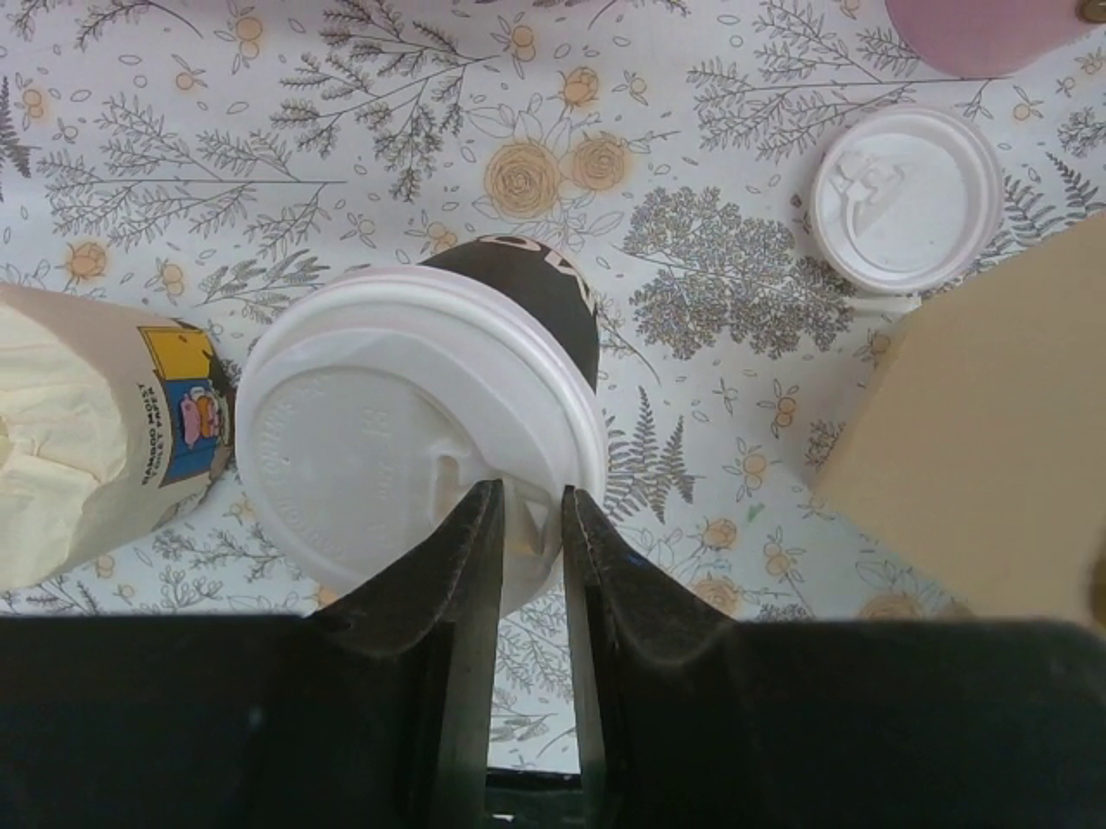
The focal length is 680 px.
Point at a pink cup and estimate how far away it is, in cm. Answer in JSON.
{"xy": [970, 38], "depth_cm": 31.7}
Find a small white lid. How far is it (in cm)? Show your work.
Pixel: (908, 185)
Opposite edges: (813, 199), (1001, 199)
Size in the image = 1001 − 813 = 188 px
Actual size ≈ 10.1 cm
Distance from the camera = focal length × actual size / size in the image = 680 × 10.1 / 188 = 36.5 cm
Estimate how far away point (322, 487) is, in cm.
15.7
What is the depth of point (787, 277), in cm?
36.2
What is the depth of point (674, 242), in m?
0.359
